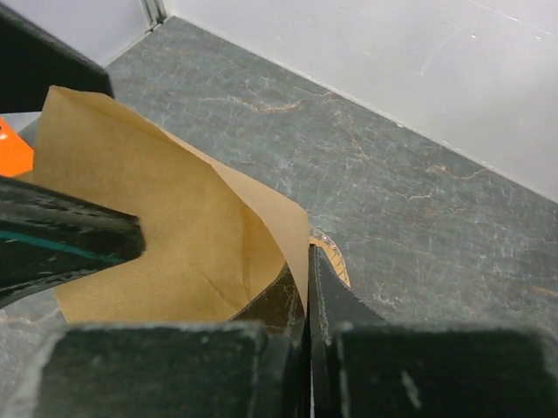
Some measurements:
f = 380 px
Operator: Depth-wise, pixel (486, 163) or pixel (112, 213): which comes first?
Robot: pixel (112, 213)
Operator: Is pixel (530, 77) nearer the camera than pixel (333, 323), or is it the reverse?
Robot: pixel (333, 323)
Operator: If you measured from the camera, would pixel (202, 147) or pixel (57, 93) be closer?
Robot: pixel (57, 93)
Operator: What's the depth to pixel (546, 39) in cm? A rough figure will do. Just the number.
Robot: 43
Operator: Give the 3D distance separating pixel (486, 163) and pixel (202, 147). [cm] A rough figure will do. Just the number.
Robot: 48
